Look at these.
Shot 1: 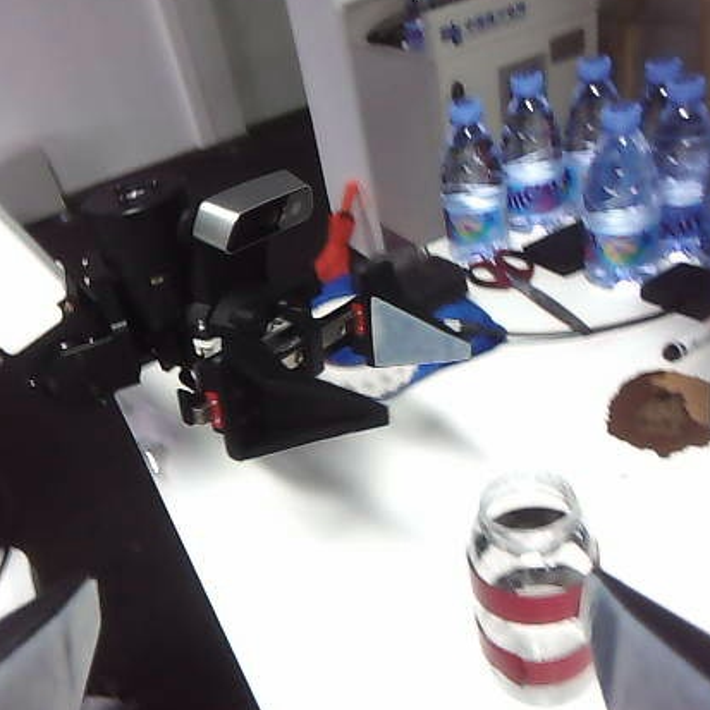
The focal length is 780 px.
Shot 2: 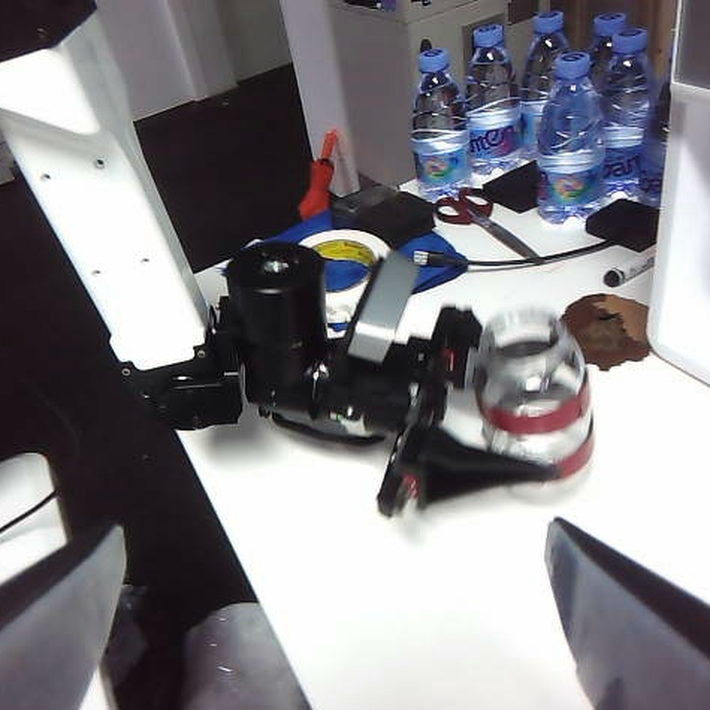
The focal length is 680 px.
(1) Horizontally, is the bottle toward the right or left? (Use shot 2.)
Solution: right
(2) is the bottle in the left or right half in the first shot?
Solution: right
